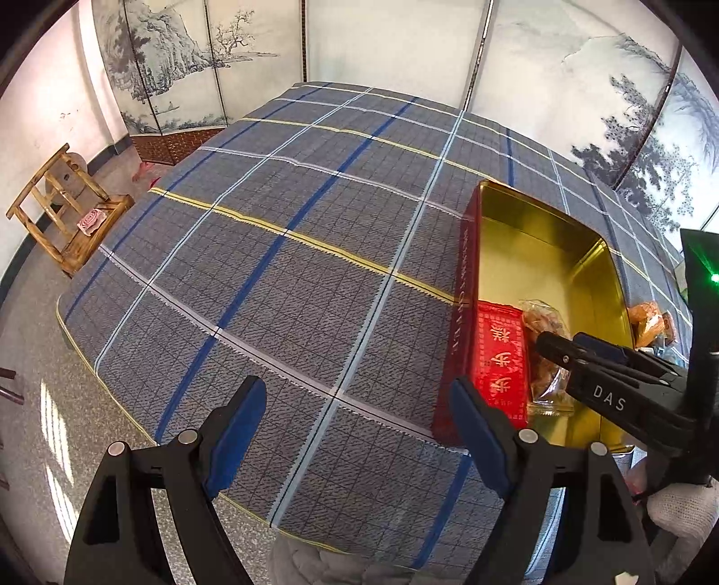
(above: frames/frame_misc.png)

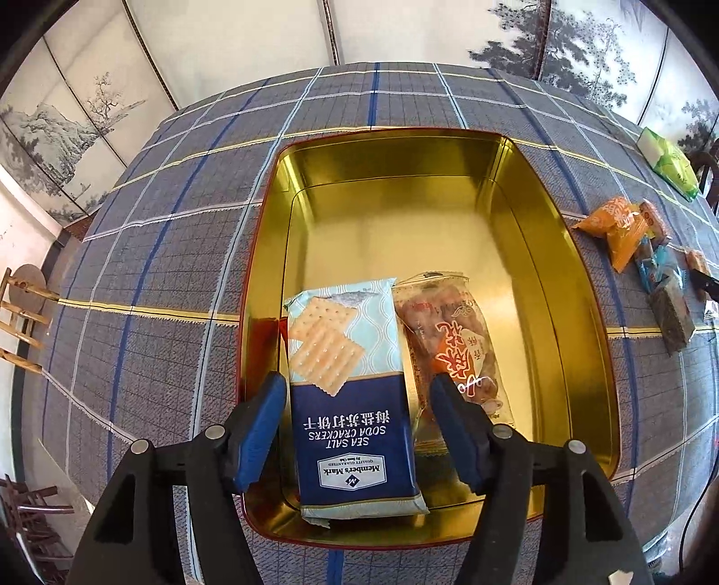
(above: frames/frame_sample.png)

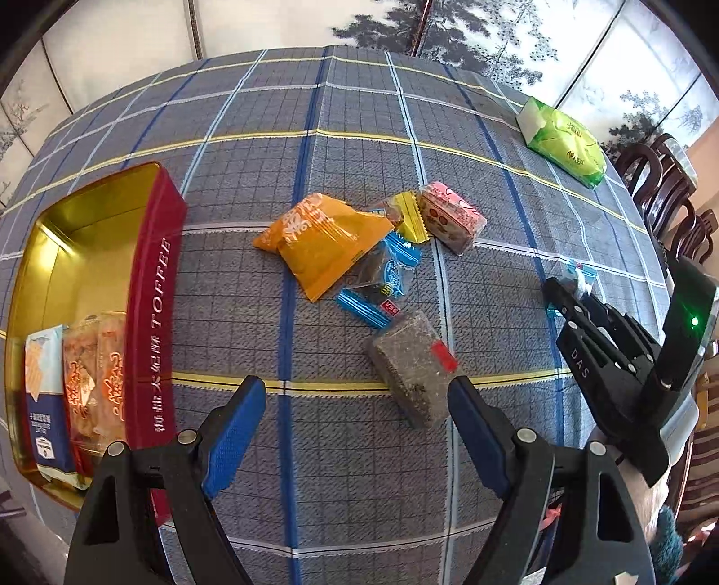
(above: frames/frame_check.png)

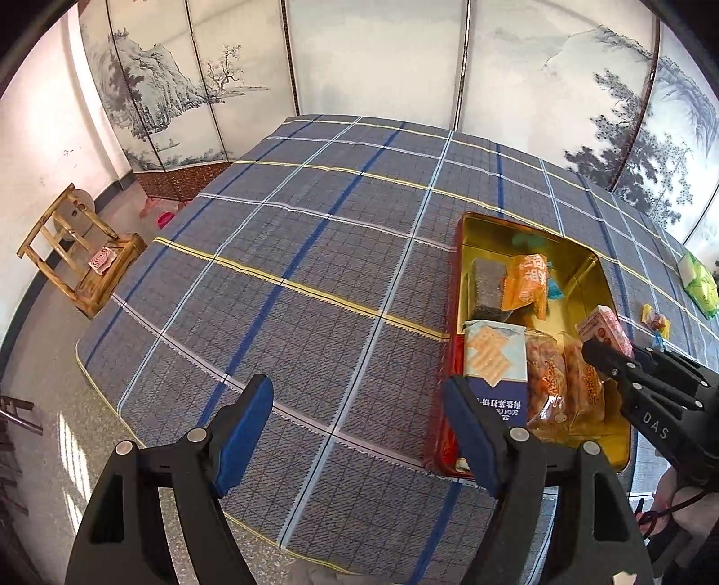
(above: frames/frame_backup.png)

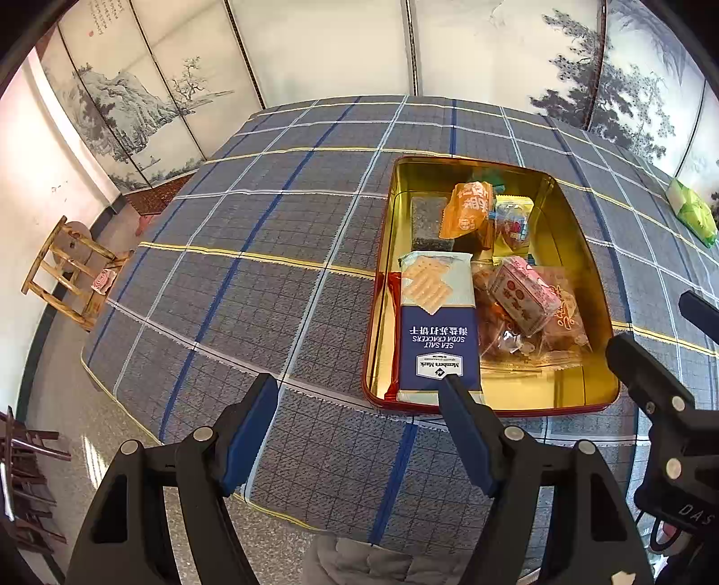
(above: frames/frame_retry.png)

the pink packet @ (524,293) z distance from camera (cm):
15.6
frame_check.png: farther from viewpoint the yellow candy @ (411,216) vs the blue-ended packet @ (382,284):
yellow candy
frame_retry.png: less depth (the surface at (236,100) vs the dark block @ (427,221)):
dark block @ (427,221)
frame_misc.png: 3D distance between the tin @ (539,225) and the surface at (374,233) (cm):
18.8
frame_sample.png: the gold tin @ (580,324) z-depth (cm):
11.7
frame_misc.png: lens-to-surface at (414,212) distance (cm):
27.0
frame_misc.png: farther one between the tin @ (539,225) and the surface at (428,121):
surface at (428,121)
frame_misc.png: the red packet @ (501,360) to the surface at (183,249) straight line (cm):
30.1
